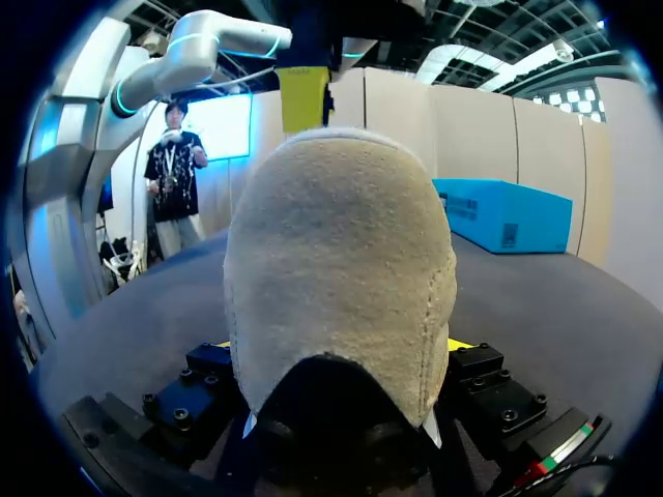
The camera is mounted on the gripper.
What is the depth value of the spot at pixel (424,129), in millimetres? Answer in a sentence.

From the viewpoint of this photo, the spot at pixel (424,129) is 1547 mm away.

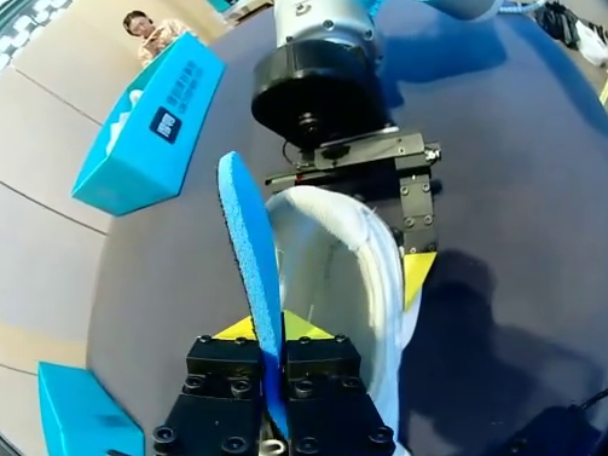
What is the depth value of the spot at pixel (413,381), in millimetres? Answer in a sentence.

From the viewpoint of this photo, the spot at pixel (413,381) is 155 mm away.

